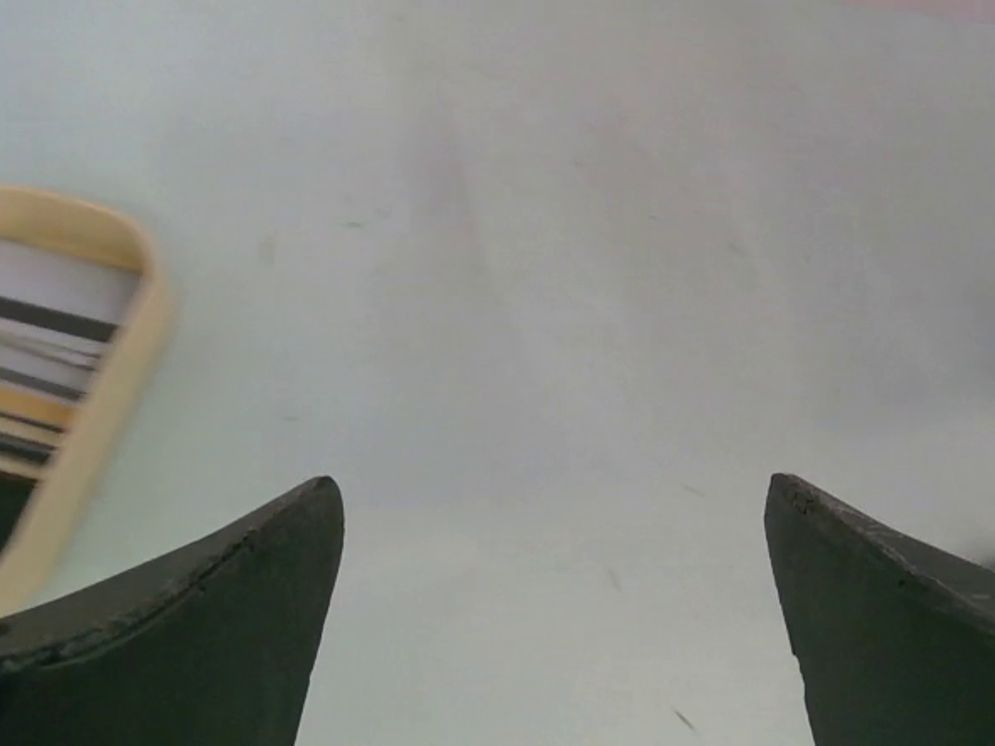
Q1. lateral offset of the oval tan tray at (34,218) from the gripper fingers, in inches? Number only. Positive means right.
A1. -9.5

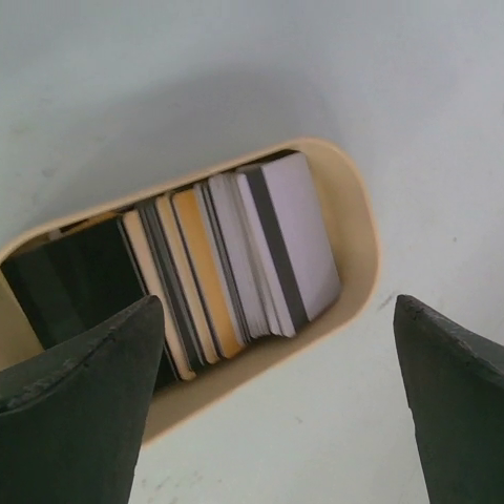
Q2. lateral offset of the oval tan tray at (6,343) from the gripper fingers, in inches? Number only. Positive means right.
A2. -4.3

